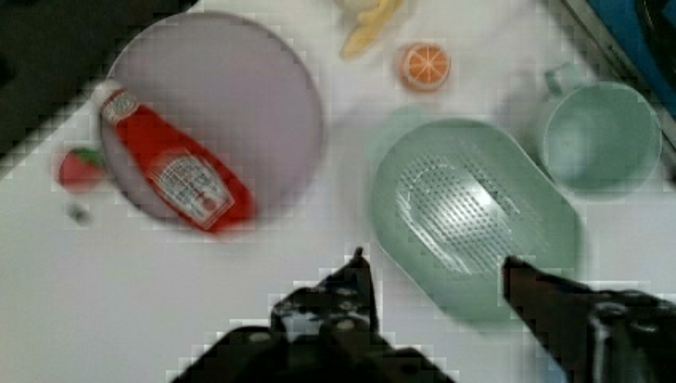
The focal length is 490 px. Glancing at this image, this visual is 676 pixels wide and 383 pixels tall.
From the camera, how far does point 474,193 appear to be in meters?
0.548

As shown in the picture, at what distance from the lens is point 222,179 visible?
508 mm

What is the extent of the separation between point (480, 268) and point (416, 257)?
7.3 cm

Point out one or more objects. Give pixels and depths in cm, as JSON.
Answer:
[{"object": "strainer", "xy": [475, 211], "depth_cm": 54.9}]

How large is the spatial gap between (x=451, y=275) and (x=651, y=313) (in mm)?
434

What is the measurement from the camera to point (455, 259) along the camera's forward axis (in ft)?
1.796

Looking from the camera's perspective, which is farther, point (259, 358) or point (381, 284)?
point (381, 284)

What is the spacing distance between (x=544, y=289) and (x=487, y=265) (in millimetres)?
412

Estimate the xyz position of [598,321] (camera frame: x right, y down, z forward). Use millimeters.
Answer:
(62, 33, 120)

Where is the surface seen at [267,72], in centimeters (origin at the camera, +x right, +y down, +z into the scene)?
(-8.9, -12.9, 56.0)

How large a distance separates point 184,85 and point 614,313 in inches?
20.42

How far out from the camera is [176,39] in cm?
55.7

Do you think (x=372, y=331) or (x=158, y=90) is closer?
(x=372, y=331)

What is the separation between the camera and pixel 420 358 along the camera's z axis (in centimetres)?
8.8

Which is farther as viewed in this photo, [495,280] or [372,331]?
[495,280]

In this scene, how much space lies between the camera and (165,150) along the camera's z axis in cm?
50.1

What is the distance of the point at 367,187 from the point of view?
1.892 feet

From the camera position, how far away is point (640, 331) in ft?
0.357
